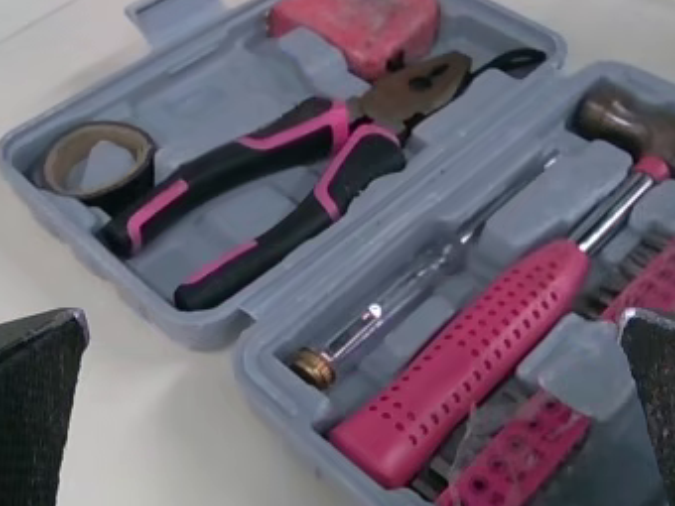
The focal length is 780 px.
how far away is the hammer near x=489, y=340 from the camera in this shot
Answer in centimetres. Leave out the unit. 22.4
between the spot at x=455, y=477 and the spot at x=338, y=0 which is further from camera spot at x=338, y=0
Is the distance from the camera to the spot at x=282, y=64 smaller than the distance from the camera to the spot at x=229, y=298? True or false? false
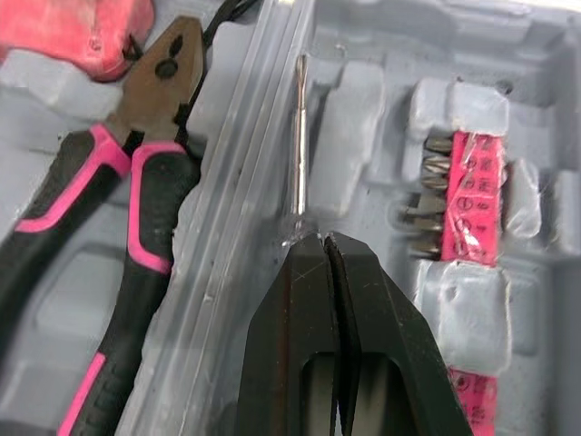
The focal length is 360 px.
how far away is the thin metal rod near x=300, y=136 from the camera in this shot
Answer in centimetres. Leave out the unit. 12.1
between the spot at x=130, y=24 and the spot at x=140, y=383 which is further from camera spot at x=130, y=24
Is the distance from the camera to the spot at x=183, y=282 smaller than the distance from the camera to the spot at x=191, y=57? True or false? true
